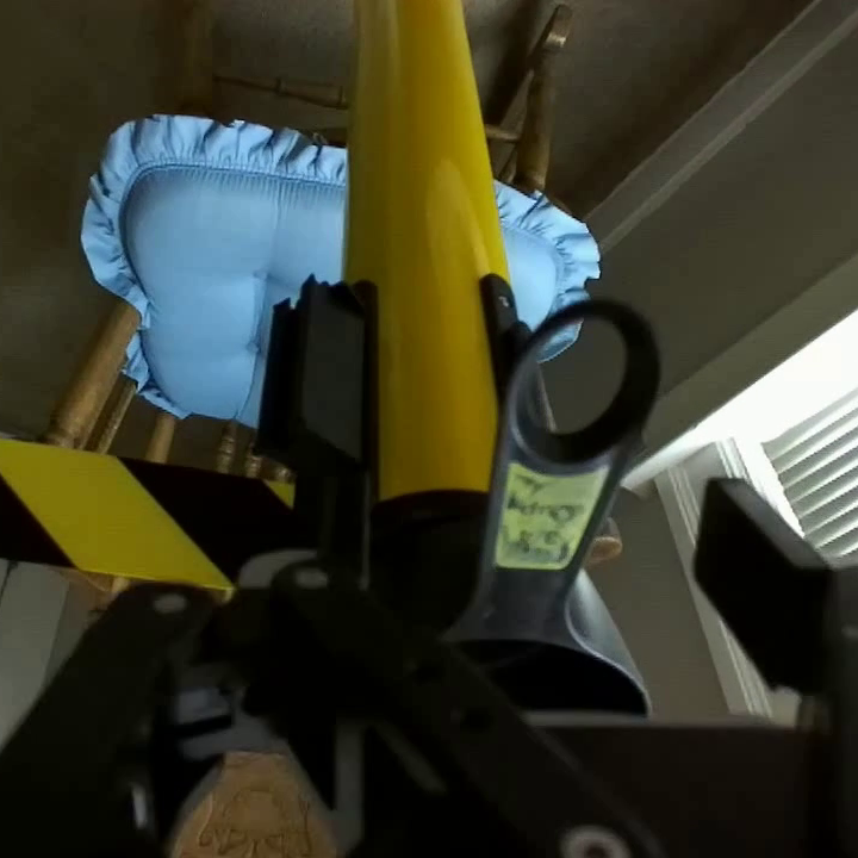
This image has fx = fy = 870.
the small yellow label, width about 1.6 cm
how far away is the yellow post @ x=426, y=234 from the small yellow label @ x=552, y=498 about 16.3 cm
